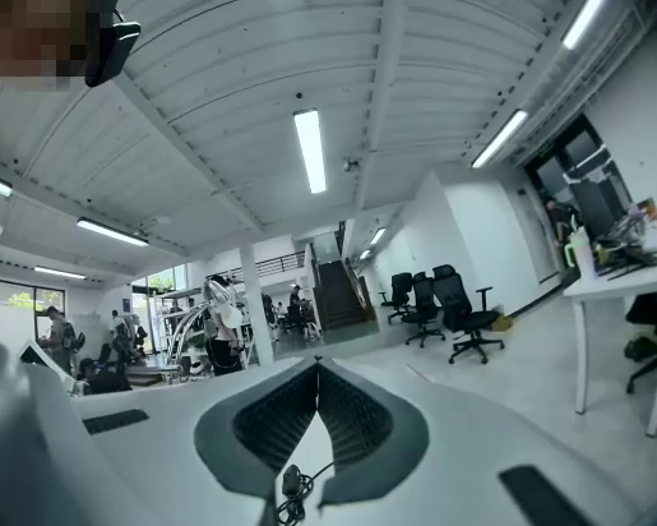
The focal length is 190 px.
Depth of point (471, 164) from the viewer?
2.39 metres

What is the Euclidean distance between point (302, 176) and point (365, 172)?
0.92 metres

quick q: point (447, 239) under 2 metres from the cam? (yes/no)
No

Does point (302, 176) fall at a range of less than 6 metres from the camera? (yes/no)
Yes

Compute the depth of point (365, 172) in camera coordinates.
2.65 metres

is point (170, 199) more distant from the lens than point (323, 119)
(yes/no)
Yes

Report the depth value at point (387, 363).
2.54 metres

